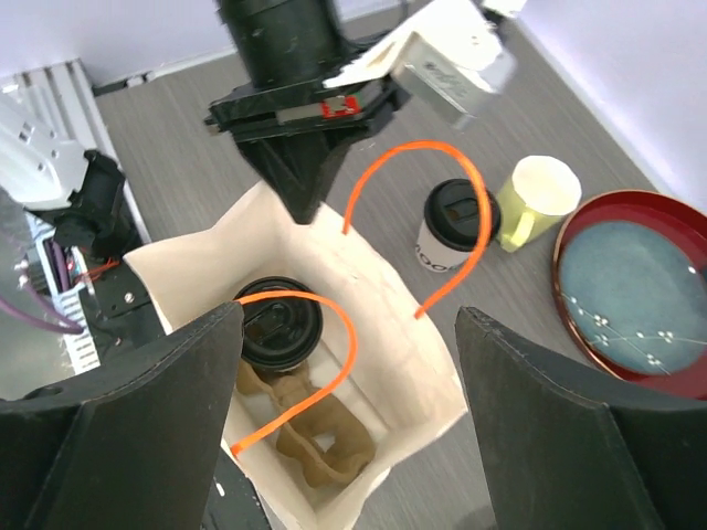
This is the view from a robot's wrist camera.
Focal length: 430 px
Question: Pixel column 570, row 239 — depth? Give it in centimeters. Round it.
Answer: About 58 cm.

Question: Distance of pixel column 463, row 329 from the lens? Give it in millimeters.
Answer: I'd estimate 142 mm.

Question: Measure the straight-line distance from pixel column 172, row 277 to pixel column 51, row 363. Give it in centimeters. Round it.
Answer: About 30 cm apart.

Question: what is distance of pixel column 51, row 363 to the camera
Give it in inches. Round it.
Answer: It's 19 in away.

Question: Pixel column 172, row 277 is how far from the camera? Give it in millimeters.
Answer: About 304 mm.

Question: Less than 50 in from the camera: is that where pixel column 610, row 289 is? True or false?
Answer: true

